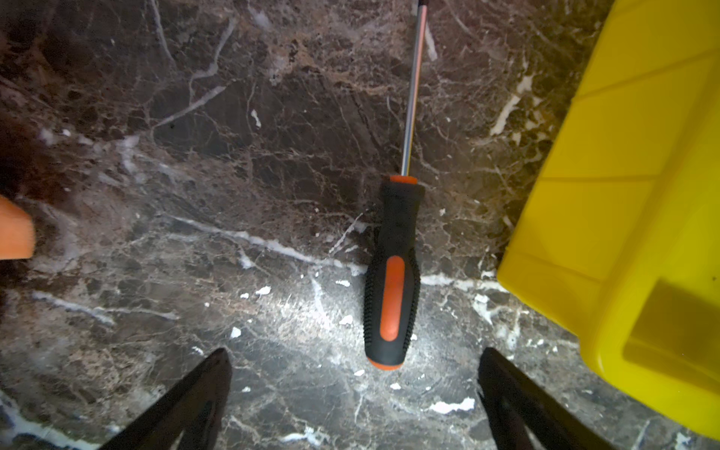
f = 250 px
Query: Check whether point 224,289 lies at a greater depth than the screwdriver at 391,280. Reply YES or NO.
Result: YES.
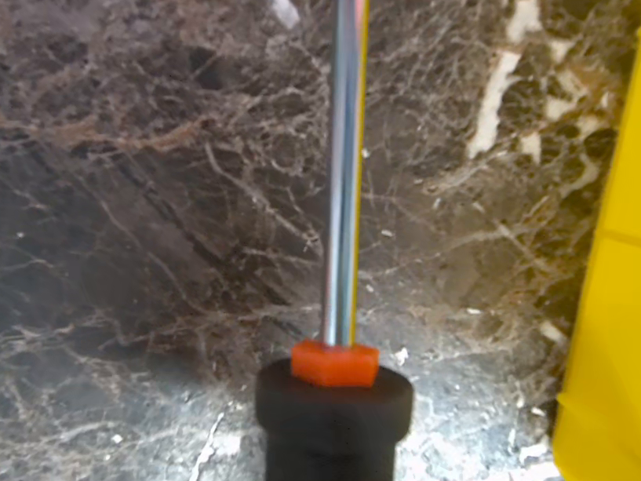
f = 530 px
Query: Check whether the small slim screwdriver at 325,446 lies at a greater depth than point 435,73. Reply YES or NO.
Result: NO.
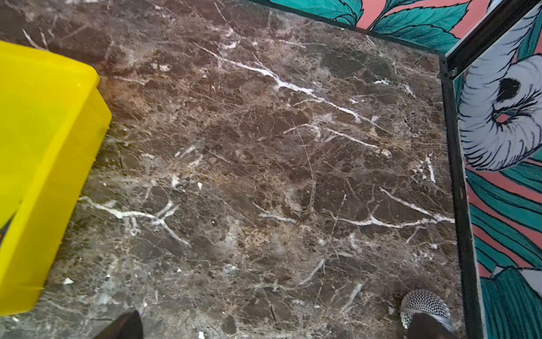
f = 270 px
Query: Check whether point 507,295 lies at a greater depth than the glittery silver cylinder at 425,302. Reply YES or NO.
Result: YES.
